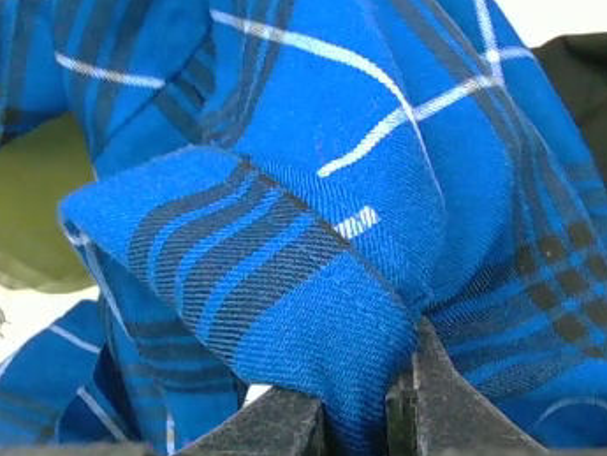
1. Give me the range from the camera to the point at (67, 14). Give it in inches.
about 10.3 inches
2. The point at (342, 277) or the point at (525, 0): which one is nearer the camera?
the point at (342, 277)
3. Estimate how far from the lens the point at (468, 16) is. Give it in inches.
about 8.5 inches
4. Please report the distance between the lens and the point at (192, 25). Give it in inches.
about 10.2 inches
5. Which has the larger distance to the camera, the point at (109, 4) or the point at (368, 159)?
the point at (109, 4)
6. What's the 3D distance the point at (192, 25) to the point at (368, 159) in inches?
about 6.0 inches
